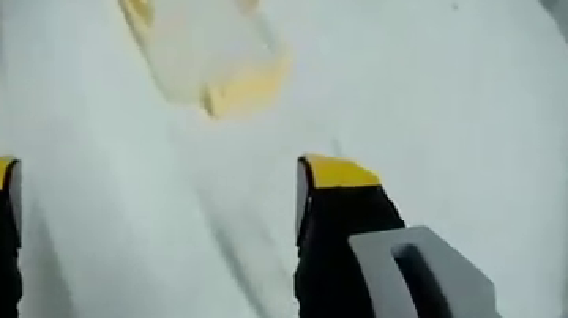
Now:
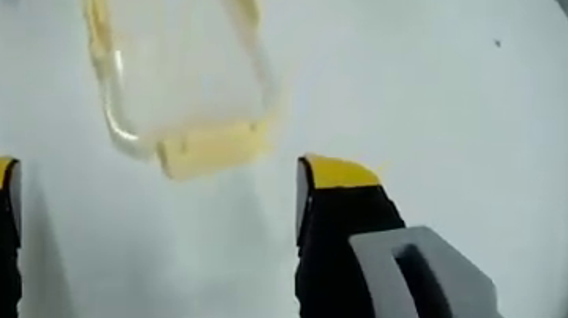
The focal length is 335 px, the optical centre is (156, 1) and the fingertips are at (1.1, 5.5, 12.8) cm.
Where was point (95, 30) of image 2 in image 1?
[136, 13]
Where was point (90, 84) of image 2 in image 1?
[133, 60]
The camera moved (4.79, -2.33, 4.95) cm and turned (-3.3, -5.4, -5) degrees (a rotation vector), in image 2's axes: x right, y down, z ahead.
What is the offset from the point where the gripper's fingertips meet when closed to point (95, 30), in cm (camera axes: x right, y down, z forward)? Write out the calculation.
Same point in image 1: (136, 13)
Lens distortion: small
With the camera's turn undone = (136, 13) rotated by (3.3, 5.4, 5) degrees = (167, -7)
Shift in x = 167 - 95 = 72 px
Pixels from centre = 167 - 156 = 11 px
Depth = (focal length * move right - pixels from centre * move ahead) / shift = (335 * 4.79 - 11 * 4.95) / 72 = (1604.65 - 54.45) / 72 = 1550.2 / 72 = 21.5 cm
Right of the camera = (x - centre x) * depth / focal length = (95 - 156) * 21.5 / 335 = -3.9 cm
Down from the camera = (y - centre y) * depth / focal length = (30 - 1) * 21.5 / 335 = 1.9 cm
Offset = (right, down, depth) - fingertips = (-3.9, 1.9, 21.5) - (1.1, 5.5, 12.8) = (-5.0, -3.6, 8.7) cm
Between the fingers? no
